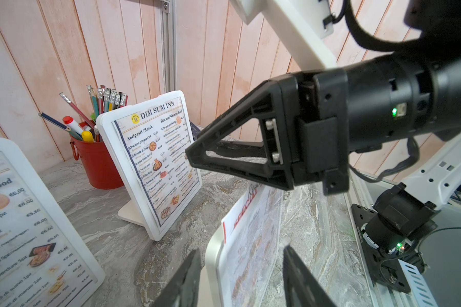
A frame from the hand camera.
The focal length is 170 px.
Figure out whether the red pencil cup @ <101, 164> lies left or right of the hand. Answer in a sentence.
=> To bring the tool in line with the red pencil cup @ <101, 164>, nudge it left.
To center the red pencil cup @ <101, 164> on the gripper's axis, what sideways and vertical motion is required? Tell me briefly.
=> Shift 11.1 inches left and 3.1 inches down.
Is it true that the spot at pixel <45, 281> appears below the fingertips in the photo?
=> Yes.
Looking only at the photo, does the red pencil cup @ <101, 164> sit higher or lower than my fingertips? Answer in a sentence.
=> The red pencil cup @ <101, 164> is higher in the photo.
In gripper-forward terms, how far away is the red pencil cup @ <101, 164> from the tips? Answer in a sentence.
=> Ignoring sideways offset, the red pencil cup @ <101, 164> is ahead of the fingertips along the gripper's axis by 9.4 inches.
